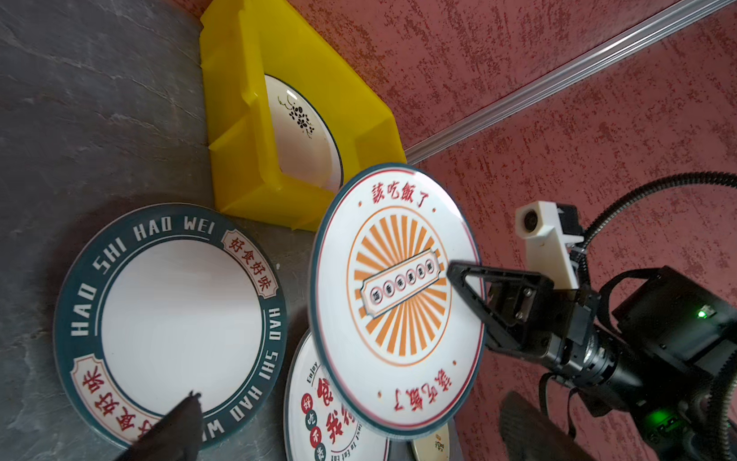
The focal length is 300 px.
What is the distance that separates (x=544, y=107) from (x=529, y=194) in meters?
0.191

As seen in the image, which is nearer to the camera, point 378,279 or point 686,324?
point 378,279

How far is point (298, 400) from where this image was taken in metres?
0.310

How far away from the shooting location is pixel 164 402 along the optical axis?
20.6 centimetres

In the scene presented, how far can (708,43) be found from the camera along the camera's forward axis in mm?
607

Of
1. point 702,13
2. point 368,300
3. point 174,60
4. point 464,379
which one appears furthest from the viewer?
point 702,13

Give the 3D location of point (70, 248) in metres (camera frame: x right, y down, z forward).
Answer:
(-0.202, 0.011, 0.192)

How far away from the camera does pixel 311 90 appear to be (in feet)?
1.595

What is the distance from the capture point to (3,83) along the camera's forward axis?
18.9 centimetres

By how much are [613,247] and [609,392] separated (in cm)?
47.7

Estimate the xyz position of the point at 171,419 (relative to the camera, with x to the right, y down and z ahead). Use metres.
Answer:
(-0.053, 0.048, 0.078)

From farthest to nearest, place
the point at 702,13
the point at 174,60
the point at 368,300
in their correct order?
1. the point at 702,13
2. the point at 174,60
3. the point at 368,300

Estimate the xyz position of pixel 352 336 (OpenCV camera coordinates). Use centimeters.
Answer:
(-1.1, 6.4, 19.2)

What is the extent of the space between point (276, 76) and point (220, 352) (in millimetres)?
363

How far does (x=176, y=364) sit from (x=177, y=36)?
0.324m

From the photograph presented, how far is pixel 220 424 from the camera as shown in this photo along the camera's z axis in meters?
0.227

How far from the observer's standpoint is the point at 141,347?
0.670 feet

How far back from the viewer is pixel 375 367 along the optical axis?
7.84 inches

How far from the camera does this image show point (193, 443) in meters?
0.086

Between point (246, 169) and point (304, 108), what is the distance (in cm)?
19.9

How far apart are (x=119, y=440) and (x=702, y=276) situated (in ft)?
2.764

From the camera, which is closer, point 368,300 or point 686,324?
point 368,300

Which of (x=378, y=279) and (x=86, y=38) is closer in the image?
(x=378, y=279)
